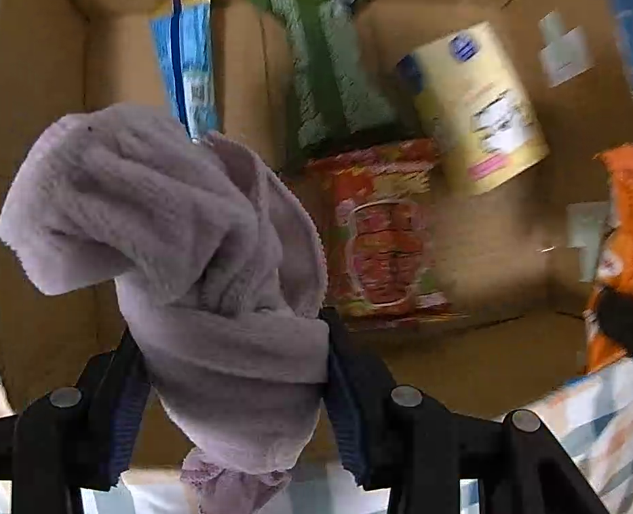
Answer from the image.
Question: What is the depth value of the point at (319, 90)?
a: 0.210 m b: 0.138 m
Answer: a: 0.210 m

Question: How far into the scene is the point at (176, 385), counting from the camera?
a: 0.091 m b: 0.144 m
Answer: a: 0.091 m

Question: For the point at (352, 374) and the point at (503, 97), whose distance to the camera is larger?
a: the point at (503, 97) b: the point at (352, 374)
Answer: a: the point at (503, 97)

Question: In this picture, how far from the camera is the point at (113, 407)?
a: 0.116 m b: 0.070 m c: 0.042 m
Answer: b: 0.070 m

Question: the depth at the point at (12, 224)?
a: 0.044 m b: 0.029 m c: 0.067 m
Answer: c: 0.067 m

Question: What's the z-distance of the point at (271, 104) from the camera?
a: 0.114 m b: 0.241 m
Answer: b: 0.241 m

Question: distance the point at (503, 97) and the point at (319, 90)
a: 0.112 m b: 0.165 m c: 0.242 m
Answer: a: 0.112 m

